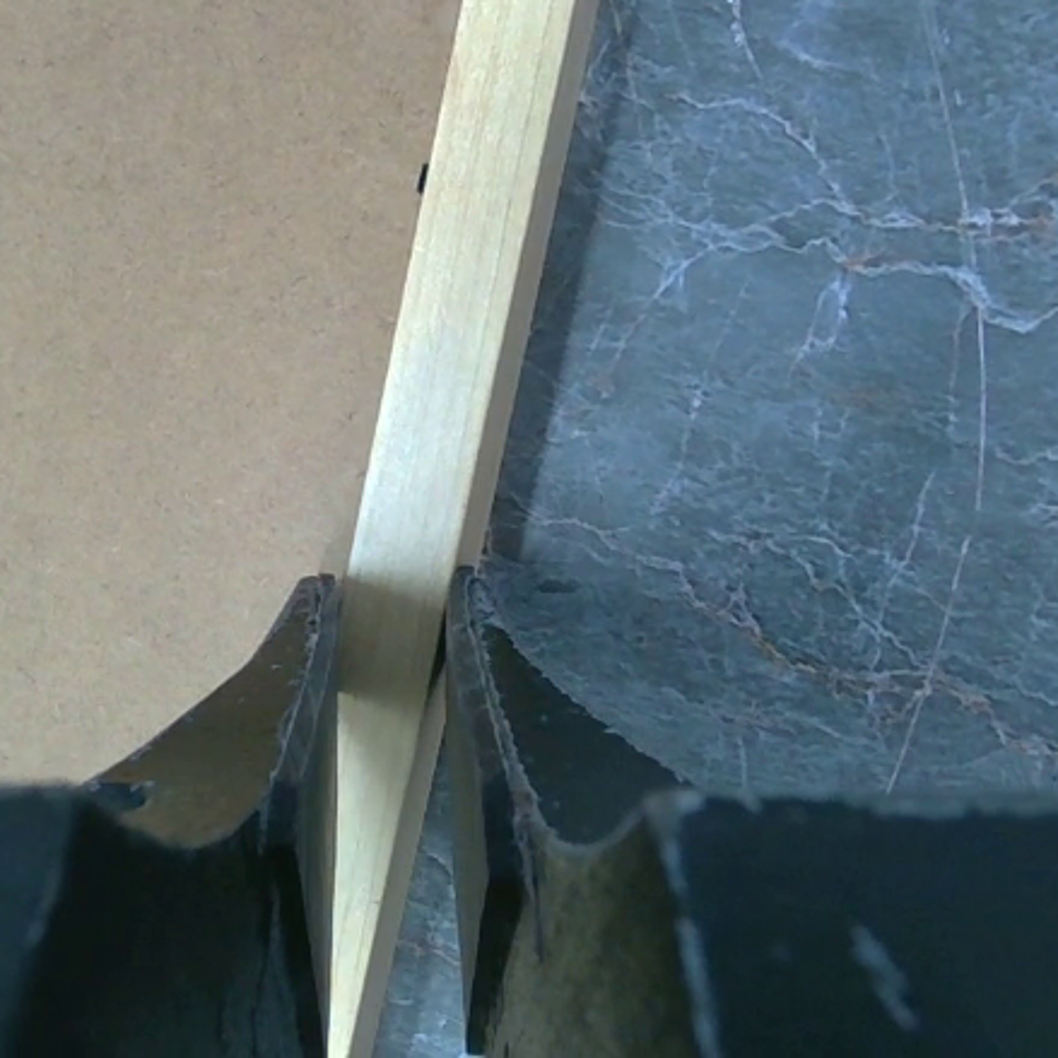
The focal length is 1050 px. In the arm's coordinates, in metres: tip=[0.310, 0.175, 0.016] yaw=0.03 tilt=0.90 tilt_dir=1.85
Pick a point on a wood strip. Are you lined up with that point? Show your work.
Wood strip: pixel (531, 83)
Spot straight below the gripper: (398, 600)
Error right in the picture ≈ 0.019 m
Error up in the picture ≈ 0.070 m
Picture right, in the arm's axes = (cos(yaw), sin(yaw)) = (cos(0.03), sin(0.03)) = (1.000, 0.030)
Picture up, in the arm's axes = (-sin(yaw), cos(yaw)) = (-0.030, 1.000)
Move = error right × picture right + error up × picture up = 0.019 × (1.000, 0.030) + 0.070 × (-0.030, 1.000) = (0.017, 0.071) m
New position = tip + move = (0.310, 0.175) + (0.017, 0.071) = (0.327, 0.246) m
Length of the move = √(0.017² + 0.071²) = 0.073 m
Lined up (within 0.02 m)? 0.073 ≥ 0.02, so no
